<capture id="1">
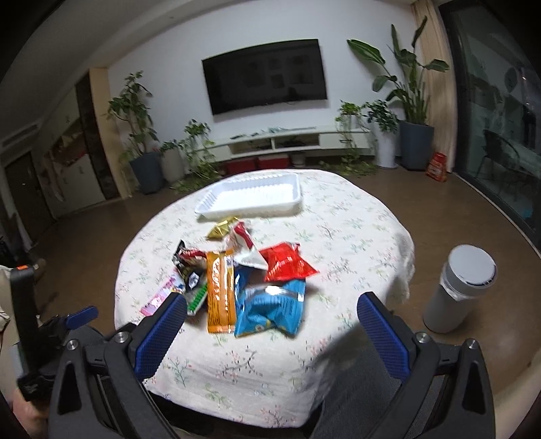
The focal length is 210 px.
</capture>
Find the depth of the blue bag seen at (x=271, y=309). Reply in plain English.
I'd say 243 millimetres.
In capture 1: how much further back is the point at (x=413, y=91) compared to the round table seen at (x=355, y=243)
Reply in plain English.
It's 999 millimetres farther away.
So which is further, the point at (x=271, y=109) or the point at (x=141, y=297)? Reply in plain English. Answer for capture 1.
It's the point at (x=271, y=109).
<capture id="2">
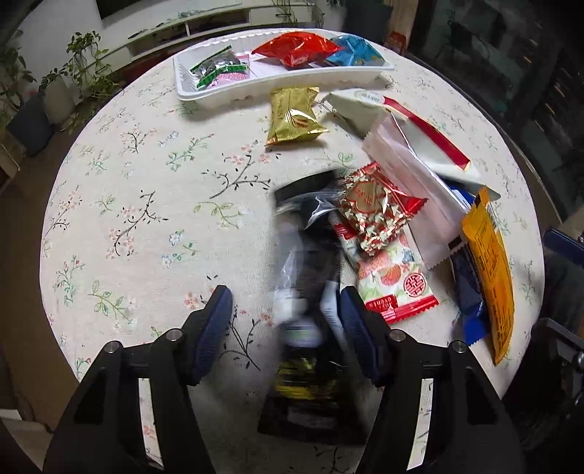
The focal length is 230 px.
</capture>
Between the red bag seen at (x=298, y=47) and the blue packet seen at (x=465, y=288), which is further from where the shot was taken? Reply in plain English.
The more distant is the red bag.
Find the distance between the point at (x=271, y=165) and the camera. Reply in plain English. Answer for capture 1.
That's 2277 millimetres.
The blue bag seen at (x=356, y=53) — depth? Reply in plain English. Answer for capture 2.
Maybe 250 millimetres.
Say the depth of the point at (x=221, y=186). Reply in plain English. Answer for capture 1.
650 millimetres, roughly.
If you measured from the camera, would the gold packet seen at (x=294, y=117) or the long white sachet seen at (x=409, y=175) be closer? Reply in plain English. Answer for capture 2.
The long white sachet, it seems.
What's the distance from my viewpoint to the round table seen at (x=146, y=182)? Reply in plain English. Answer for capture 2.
I'd estimate 184 millimetres.
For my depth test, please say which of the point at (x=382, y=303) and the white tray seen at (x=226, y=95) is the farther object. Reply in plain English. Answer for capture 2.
I think the white tray seen at (x=226, y=95).
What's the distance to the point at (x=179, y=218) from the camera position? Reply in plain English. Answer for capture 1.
Looks like 559 millimetres.
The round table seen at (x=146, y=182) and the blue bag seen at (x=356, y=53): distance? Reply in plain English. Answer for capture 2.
339 millimetres
